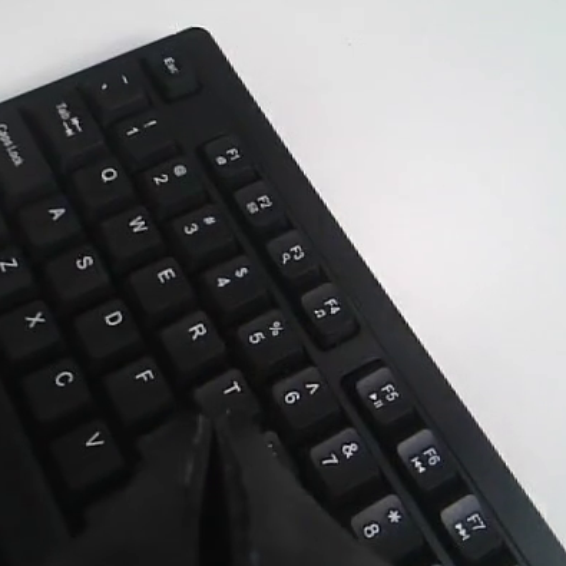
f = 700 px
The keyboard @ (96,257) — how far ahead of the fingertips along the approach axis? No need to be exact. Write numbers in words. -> ninety-two millimetres
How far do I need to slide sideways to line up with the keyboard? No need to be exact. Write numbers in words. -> left thirty-one millimetres
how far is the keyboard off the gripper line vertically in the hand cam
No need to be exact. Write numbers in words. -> up sixteen millimetres
